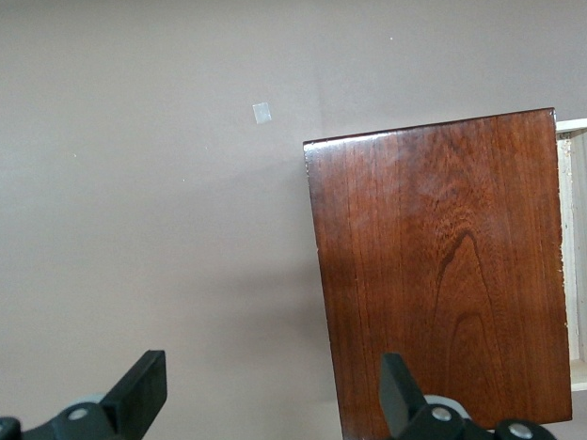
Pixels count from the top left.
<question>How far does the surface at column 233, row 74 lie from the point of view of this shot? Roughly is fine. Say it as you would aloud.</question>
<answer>Fifty-seven centimetres</answer>
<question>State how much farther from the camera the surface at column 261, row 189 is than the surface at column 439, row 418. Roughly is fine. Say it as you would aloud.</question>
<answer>Forty-nine centimetres</answer>
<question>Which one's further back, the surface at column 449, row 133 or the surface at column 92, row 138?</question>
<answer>The surface at column 92, row 138</answer>
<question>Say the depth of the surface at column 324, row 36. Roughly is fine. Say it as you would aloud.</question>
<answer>Fifty-six centimetres</answer>
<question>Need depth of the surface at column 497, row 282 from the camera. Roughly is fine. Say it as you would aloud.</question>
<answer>Thirty-eight centimetres</answer>
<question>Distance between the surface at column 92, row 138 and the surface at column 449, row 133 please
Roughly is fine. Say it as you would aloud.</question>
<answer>Fifty-three centimetres</answer>
